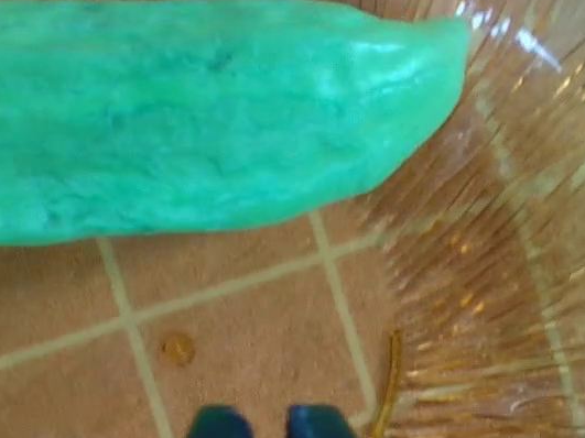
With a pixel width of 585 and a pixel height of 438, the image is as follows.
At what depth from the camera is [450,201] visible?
229 mm

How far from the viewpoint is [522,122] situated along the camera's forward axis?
22.2 cm

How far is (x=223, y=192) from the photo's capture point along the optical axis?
0.567ft

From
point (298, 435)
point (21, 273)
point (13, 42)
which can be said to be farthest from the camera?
point (21, 273)

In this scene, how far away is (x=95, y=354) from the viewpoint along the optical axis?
0.699 ft

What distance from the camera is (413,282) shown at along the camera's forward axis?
229 mm

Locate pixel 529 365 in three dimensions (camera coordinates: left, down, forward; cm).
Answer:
(-5.5, 3.4, 23.3)

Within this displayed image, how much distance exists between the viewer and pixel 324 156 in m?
0.177

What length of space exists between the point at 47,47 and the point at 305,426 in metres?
0.089

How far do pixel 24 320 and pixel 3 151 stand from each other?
0.055 meters

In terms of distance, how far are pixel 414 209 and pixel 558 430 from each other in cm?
6.1

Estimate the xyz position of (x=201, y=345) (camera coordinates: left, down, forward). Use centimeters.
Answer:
(2.0, 2.8, 21.9)

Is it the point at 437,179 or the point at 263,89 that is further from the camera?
the point at 437,179

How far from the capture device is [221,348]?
0.220 metres

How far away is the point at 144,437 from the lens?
0.216 m

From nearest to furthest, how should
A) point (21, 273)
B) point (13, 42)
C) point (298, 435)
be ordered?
point (298, 435) → point (13, 42) → point (21, 273)

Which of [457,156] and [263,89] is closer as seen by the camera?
[263,89]

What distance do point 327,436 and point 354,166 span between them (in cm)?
8.2

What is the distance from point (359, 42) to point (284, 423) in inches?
3.57

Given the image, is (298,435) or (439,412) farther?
(439,412)

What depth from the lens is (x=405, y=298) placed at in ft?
0.752

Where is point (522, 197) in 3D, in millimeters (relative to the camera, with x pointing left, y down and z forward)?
(-52, -5, 228)
